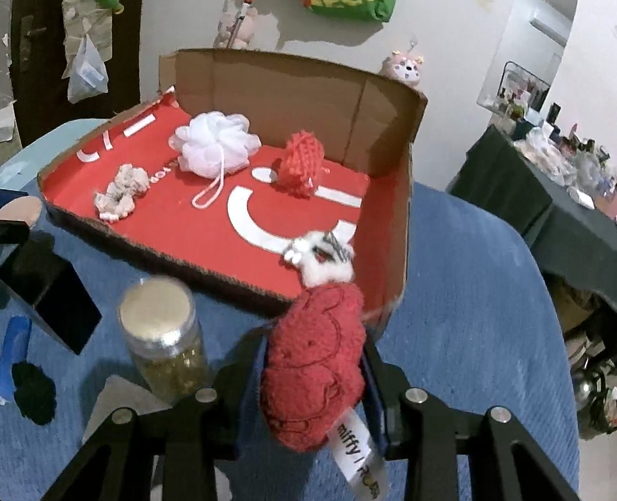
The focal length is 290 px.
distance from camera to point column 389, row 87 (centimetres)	30
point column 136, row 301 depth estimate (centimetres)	12
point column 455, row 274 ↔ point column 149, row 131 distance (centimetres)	42
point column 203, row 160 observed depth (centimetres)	28
